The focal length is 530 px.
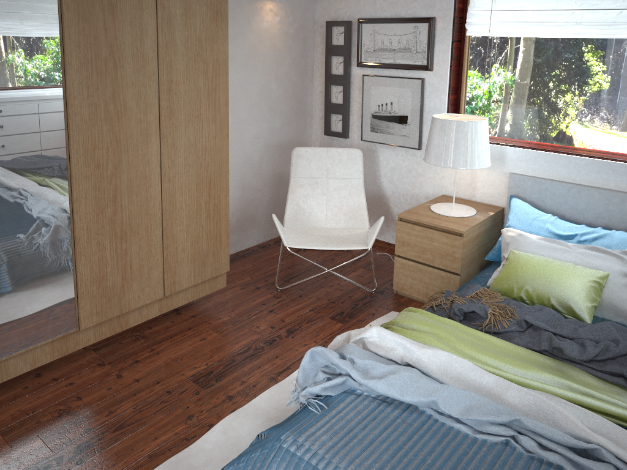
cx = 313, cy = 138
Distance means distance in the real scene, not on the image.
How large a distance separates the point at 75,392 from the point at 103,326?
0.97 ft

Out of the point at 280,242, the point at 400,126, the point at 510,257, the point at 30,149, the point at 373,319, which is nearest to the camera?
the point at 30,149

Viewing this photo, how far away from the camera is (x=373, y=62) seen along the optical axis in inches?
154

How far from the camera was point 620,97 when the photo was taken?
3072 mm

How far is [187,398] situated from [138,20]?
1.68m

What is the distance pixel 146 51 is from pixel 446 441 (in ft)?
6.45

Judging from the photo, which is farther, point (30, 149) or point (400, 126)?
point (400, 126)

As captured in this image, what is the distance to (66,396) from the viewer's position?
2.30 m

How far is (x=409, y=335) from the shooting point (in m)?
2.10

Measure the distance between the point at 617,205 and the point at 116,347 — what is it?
9.13 feet

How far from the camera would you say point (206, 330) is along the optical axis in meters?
2.84

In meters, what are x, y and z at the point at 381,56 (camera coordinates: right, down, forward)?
(0.49, -0.59, 3.87)

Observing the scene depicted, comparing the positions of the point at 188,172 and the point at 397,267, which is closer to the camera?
the point at 188,172

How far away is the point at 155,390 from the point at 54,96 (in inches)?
52.7

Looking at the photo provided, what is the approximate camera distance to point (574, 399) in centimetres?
177

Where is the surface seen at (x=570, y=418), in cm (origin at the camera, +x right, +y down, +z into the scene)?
(79, 86, 164)

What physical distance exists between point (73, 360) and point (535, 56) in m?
3.09

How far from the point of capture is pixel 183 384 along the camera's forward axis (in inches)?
94.2

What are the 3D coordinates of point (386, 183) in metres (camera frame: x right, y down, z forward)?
(0.55, 0.34, 4.01)

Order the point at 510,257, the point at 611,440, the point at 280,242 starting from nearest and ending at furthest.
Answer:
the point at 611,440 → the point at 510,257 → the point at 280,242

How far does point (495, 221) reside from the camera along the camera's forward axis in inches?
131

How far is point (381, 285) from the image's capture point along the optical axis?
3.43 metres

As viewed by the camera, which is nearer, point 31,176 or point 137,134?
point 31,176
